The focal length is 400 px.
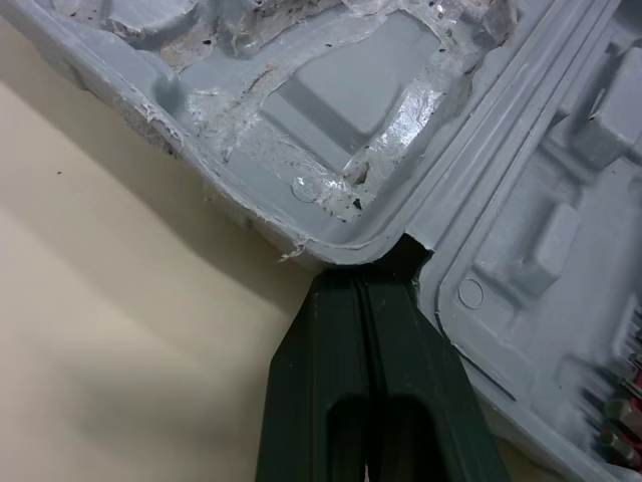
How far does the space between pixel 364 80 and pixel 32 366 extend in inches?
4.14

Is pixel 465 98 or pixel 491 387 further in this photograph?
pixel 465 98

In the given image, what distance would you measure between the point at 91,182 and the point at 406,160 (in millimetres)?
80

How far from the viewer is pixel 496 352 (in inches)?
3.48

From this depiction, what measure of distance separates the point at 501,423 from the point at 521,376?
1.3 cm

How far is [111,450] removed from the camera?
8.4 cm

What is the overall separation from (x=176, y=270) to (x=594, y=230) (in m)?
0.120

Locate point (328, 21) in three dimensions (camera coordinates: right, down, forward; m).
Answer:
(0.003, -0.062, 0.112)

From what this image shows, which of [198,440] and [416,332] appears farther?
[198,440]

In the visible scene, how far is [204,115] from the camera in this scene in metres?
0.097

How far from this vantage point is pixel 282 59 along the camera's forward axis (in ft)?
0.343

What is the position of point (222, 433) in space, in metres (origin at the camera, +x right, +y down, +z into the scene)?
(-0.022, 0.044, 0.089)

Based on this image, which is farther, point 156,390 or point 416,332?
point 156,390

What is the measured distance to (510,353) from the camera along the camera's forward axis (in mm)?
92

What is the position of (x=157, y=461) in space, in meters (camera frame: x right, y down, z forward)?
(-0.035, 0.048, 0.085)

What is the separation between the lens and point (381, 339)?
6.3 cm

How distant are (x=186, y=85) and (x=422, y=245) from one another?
0.068 metres

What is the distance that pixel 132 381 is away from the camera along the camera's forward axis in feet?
0.292

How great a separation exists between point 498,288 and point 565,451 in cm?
3.7

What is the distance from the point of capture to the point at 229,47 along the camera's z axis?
105mm

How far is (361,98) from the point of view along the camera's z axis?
106mm
